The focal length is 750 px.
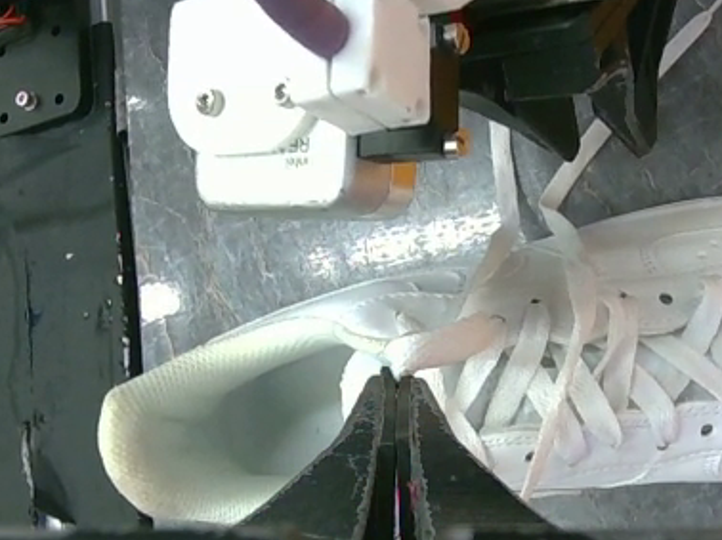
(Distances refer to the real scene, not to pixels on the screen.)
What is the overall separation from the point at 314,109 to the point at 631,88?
125 millimetres

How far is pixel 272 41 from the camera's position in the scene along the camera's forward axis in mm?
137

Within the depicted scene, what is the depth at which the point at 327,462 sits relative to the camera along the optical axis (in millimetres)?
99

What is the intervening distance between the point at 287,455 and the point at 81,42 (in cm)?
25.6

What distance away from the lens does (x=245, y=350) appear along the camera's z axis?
0.253 metres

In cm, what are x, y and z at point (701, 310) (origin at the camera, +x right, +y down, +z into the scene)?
(9.8, 1.1, 20.8)

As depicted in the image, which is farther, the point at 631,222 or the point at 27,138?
the point at 27,138

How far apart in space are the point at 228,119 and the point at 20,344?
317 mm

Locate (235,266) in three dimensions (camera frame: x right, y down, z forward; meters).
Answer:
(-0.060, -0.002, 0.364)

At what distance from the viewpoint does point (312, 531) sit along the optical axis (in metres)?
0.076

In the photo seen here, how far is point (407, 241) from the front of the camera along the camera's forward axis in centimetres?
32.8

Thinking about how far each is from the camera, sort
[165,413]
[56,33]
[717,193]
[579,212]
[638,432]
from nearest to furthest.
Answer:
[638,432]
[165,413]
[717,193]
[579,212]
[56,33]

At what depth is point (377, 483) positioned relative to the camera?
0.092 m

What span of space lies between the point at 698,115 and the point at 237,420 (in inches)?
8.45

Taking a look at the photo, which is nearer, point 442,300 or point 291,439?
point 442,300

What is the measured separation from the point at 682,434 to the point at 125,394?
0.171 m

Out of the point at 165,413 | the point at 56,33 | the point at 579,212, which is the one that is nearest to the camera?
the point at 165,413

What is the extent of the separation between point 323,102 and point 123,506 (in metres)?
0.307

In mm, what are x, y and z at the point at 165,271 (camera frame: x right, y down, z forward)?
(-97, 1, 381)

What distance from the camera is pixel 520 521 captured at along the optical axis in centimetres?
7.9

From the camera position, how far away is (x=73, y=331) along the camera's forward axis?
1.306 feet

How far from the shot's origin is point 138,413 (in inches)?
9.56

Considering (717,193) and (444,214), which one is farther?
(444,214)
